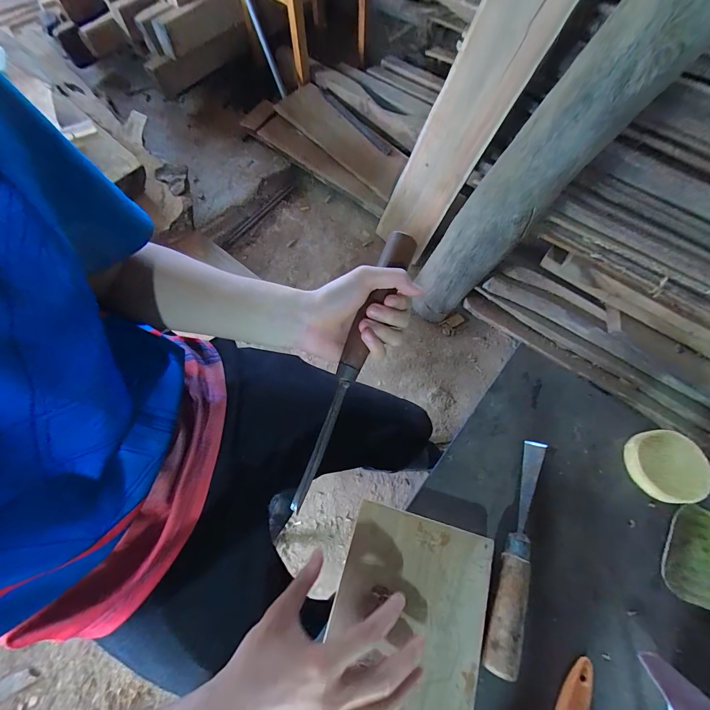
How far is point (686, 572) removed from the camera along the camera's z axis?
34.7 centimetres

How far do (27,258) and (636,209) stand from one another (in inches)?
51.87

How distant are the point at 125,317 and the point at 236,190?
1.28m

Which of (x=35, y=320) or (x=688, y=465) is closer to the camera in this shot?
(x=35, y=320)

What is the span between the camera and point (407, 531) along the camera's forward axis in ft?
1.14

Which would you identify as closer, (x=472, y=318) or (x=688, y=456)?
(x=688, y=456)

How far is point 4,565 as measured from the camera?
21.6cm

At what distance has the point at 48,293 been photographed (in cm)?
21.9

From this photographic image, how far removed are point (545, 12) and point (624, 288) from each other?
0.75 metres

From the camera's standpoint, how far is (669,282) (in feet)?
3.06

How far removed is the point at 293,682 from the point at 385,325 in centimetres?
29.7

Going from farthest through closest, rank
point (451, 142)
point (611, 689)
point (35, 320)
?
1. point (451, 142)
2. point (611, 689)
3. point (35, 320)

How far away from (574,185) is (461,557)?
1080mm

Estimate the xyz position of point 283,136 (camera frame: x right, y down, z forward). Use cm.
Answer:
(-30.3, -92.8, 140.0)

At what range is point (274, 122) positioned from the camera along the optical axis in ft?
4.61

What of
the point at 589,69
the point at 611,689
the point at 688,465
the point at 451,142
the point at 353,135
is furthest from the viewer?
the point at 353,135

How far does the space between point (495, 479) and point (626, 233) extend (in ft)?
3.19

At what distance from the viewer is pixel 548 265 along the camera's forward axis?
1089 mm

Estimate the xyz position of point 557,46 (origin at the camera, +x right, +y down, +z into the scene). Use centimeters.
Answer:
(52.3, -79.9, 85.1)

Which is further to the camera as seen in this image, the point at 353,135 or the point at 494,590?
the point at 353,135

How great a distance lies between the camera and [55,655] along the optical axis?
93.3cm

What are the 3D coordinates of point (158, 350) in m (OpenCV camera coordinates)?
(-0.217, -0.005, 0.364)

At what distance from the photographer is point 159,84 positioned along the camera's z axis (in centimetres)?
147.0
